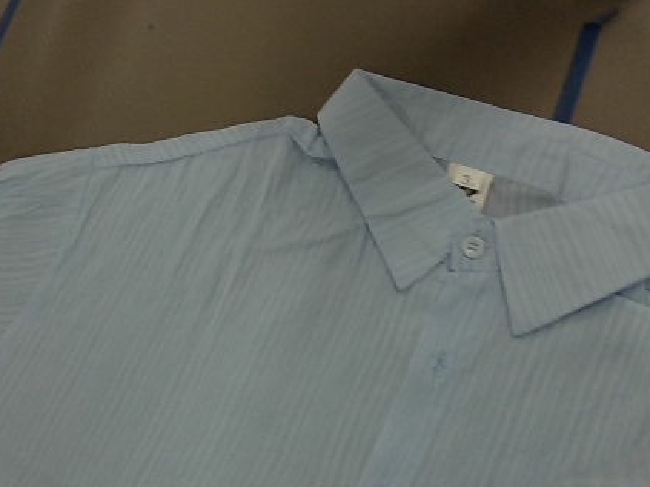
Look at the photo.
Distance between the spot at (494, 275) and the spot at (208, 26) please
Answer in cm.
25.2 centimetres
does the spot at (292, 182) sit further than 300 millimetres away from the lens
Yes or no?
yes
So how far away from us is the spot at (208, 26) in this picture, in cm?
47.8 centimetres
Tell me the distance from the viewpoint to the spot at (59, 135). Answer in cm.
48.1 centimetres
